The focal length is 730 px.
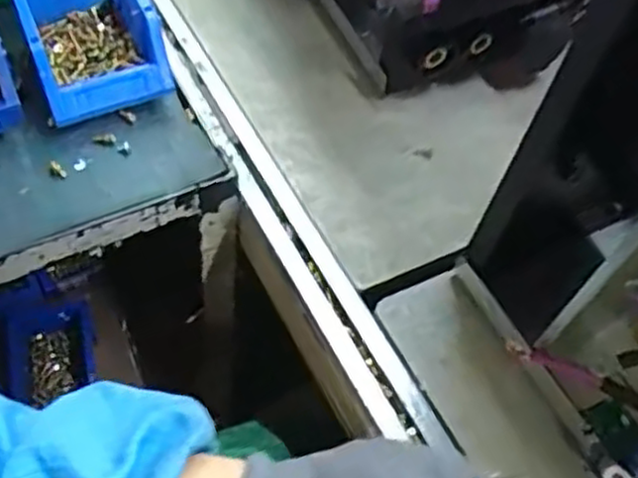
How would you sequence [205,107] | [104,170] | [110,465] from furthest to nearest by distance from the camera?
[205,107], [104,170], [110,465]

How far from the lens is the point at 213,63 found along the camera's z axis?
2.313 ft

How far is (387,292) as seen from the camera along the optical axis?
58.4 cm

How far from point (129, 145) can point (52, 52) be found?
12.0 centimetres

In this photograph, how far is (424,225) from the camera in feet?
2.03

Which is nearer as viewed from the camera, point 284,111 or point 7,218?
point 7,218

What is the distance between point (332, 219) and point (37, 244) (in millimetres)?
242

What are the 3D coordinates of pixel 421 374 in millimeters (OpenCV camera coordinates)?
(73, 99, 553)

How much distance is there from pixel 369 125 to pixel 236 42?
0.544 feet

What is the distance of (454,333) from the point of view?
573 millimetres

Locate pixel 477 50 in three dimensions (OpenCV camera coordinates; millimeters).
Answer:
(138, -168, 680)

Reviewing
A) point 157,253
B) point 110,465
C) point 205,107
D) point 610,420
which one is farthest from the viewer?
point 157,253

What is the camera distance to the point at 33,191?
57.1 centimetres

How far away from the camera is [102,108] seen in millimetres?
604

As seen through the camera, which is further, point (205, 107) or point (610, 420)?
point (205, 107)

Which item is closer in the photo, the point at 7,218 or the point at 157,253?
the point at 7,218

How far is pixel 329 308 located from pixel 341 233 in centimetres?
6.6

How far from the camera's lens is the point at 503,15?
0.67 metres

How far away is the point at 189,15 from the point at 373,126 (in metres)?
0.24

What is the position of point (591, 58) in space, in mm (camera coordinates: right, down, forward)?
(133, -90, 389)

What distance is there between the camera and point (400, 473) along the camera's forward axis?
1.132 ft

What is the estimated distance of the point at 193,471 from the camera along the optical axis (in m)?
0.36
